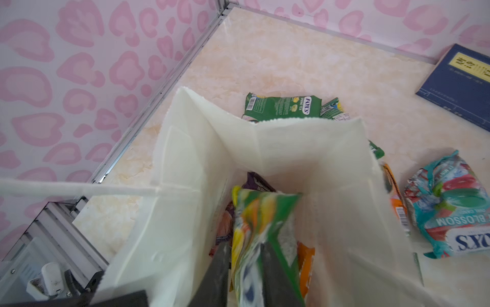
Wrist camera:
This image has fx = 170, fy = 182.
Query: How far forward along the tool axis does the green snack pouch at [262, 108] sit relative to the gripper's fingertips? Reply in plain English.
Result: Along where the gripper points, the separation between its tips and the green snack pouch at [262, 108] is 32.6 centimetres.
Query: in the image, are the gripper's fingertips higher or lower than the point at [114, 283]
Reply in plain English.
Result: The gripper's fingertips are higher in the image.
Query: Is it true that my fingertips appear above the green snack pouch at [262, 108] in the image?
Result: No.
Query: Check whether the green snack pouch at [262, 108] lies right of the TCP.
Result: yes
